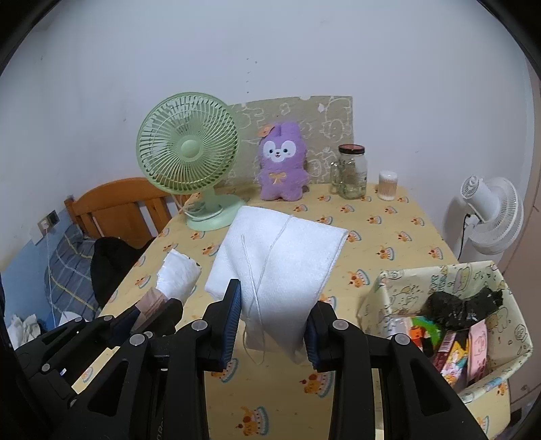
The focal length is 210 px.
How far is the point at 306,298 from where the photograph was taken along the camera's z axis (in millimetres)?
88

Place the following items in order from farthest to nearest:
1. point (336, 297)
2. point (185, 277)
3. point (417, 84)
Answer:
1. point (417, 84)
2. point (336, 297)
3. point (185, 277)

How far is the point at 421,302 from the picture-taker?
0.195 m

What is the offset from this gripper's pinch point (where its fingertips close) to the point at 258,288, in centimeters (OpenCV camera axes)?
(-0.6, -0.8, -2.4)

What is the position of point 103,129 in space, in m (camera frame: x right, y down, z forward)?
(-0.689, -0.430, 0.581)

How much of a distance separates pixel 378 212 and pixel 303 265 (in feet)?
1.479

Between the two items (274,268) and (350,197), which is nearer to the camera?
(274,268)

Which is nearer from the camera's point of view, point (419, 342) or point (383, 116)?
point (419, 342)

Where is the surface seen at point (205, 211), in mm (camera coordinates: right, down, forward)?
(-167, -57, 527)

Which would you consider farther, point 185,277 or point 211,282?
point 185,277

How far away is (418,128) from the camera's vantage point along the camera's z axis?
472 mm

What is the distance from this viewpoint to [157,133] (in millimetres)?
322

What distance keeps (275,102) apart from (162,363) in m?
0.627

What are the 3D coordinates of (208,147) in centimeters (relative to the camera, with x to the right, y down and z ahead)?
(-11.6, -16.5, 36.8)

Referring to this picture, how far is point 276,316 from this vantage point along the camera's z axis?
3.78 inches

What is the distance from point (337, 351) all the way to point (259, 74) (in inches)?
25.27

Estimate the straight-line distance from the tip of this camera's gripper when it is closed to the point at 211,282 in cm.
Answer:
4.0

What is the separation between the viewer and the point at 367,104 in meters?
0.473

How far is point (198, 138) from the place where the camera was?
34.7 cm

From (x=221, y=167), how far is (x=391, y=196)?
447mm

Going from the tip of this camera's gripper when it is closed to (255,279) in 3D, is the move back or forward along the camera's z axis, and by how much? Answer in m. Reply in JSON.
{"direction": "back", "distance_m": 0.021}

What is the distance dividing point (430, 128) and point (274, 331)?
0.743 m

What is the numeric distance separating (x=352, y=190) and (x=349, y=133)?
18.5cm

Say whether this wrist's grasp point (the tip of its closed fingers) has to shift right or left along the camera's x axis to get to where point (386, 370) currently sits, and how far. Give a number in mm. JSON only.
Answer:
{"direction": "right", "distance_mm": 45}

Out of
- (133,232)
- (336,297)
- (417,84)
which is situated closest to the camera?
(336,297)

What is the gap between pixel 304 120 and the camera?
538 mm

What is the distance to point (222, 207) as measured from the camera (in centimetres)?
54.0
